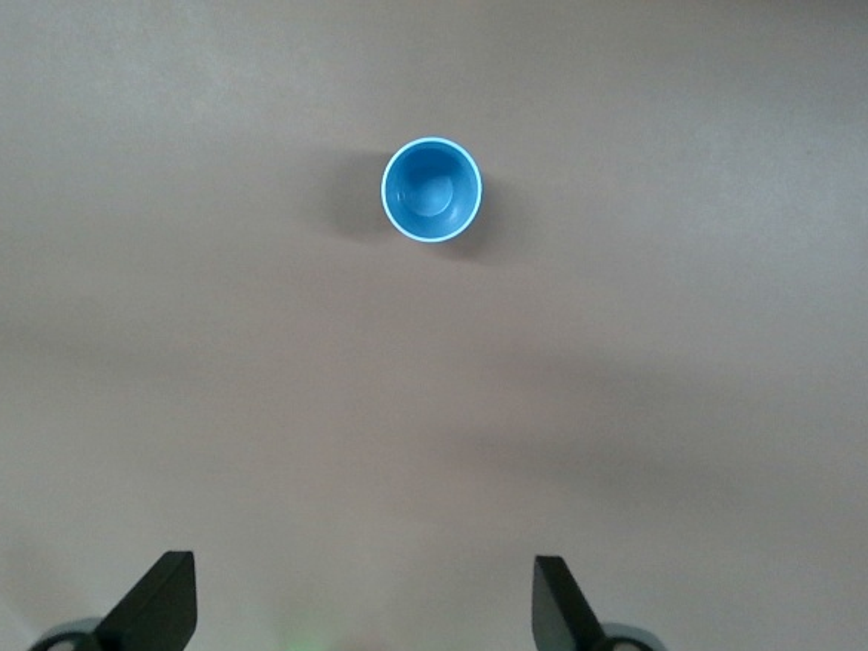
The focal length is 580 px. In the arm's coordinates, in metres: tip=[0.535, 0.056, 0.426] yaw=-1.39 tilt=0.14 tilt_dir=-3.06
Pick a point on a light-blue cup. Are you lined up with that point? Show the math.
Light-blue cup: at (431, 189)
Spot straight below the gripper: (397, 309)
Offset right in the image ≈ 0.033 m
Offset up in the image ≈ 0.116 m
Image right, in the arm's axes = (cos(yaw), sin(yaw)) = (cos(-1.39), sin(-1.39)) = (0.180, -0.984)
Image up, in the arm's axes = (-sin(yaw), cos(yaw)) = (0.984, 0.180)
Move = offset right · image right + offset up · image up = 0.033 · (0.180, -0.984) + 0.116 · (0.984, 0.180) = (0.120, -0.012) m
New position = tip + move = (0.535, 0.056) + (0.120, -0.012) = (0.655, 0.044) m
Distance to move = √(0.120² + (-0.012)²) = 0.121 m
Lined up (within 0.02 m)? 0.121 ≥ 0.02, so no
